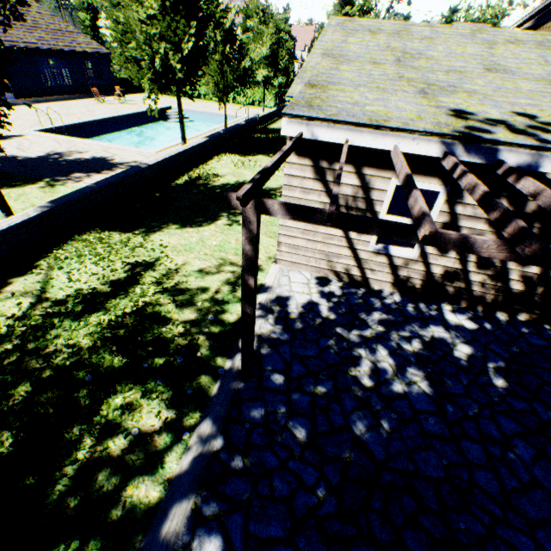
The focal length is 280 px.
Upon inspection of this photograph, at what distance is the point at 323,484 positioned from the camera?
3.45m

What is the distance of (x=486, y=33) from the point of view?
32.8ft

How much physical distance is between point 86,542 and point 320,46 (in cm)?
1259

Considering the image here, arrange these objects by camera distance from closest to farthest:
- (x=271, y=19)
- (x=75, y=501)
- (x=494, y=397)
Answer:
(x=75, y=501), (x=494, y=397), (x=271, y=19)

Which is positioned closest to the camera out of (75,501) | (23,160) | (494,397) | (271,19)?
(75,501)

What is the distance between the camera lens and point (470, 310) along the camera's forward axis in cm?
632

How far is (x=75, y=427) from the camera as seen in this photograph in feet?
12.3

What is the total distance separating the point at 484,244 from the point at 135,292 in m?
5.88

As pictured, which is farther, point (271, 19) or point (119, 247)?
point (271, 19)

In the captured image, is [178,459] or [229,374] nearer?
[178,459]

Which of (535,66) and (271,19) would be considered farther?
(271,19)

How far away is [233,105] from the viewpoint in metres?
30.7

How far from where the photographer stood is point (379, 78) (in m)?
6.73

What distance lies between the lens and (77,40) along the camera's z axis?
27000 millimetres

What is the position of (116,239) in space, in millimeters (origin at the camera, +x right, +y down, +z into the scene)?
(-4295, -966, 7449)

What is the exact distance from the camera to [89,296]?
18.7 ft

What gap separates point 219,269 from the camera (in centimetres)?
679

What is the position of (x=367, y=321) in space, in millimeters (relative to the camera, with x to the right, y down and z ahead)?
(1920, 965, 5770)

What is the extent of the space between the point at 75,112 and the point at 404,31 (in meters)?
22.5

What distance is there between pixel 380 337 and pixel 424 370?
0.93 meters

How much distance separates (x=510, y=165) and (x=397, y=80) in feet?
13.4

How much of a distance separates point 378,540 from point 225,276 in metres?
5.12

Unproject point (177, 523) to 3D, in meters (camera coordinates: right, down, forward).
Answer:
(-1.08, 2.73, 3.03)
